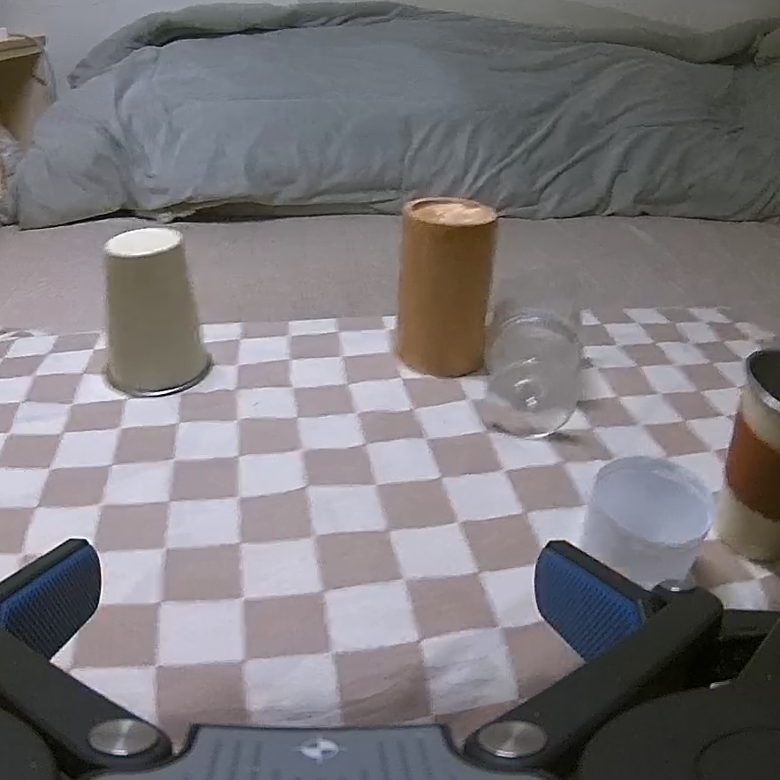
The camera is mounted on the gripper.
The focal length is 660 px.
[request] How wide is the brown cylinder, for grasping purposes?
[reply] About 2.7 inches
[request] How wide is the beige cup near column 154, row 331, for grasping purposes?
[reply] About 2.5 inches
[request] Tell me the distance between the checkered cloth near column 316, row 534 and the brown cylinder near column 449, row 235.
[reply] About 8.8 inches
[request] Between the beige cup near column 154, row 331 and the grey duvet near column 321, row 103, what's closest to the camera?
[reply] The beige cup
